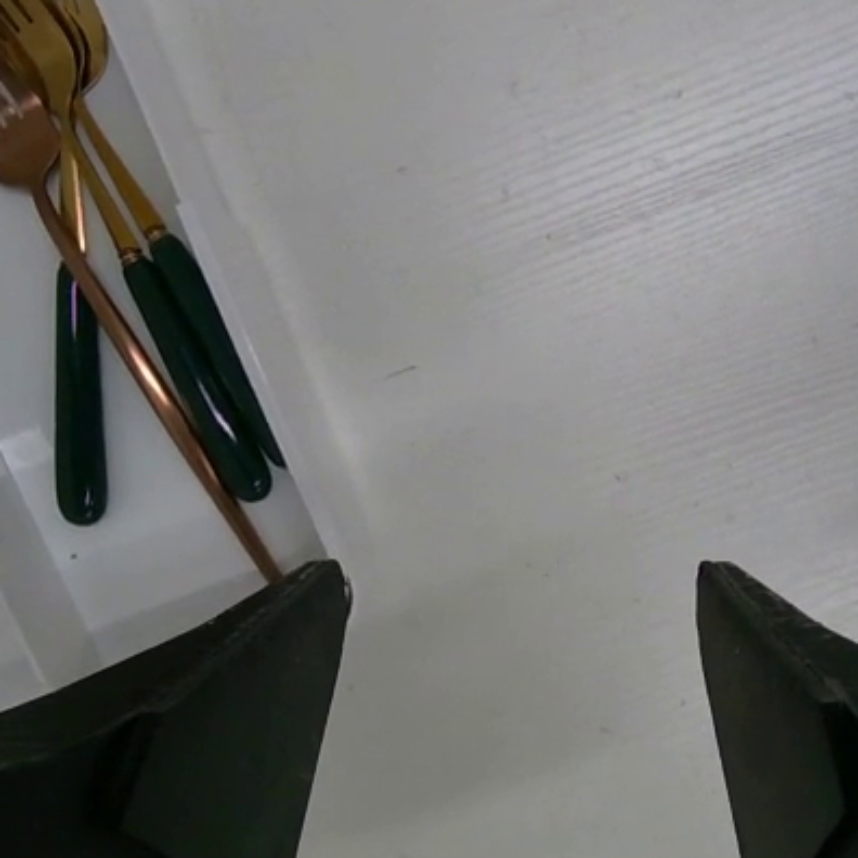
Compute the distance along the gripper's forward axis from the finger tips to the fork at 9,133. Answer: 163mm
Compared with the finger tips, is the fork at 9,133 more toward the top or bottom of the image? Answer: top
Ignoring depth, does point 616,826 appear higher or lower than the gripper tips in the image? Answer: lower
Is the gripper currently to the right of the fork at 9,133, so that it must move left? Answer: yes
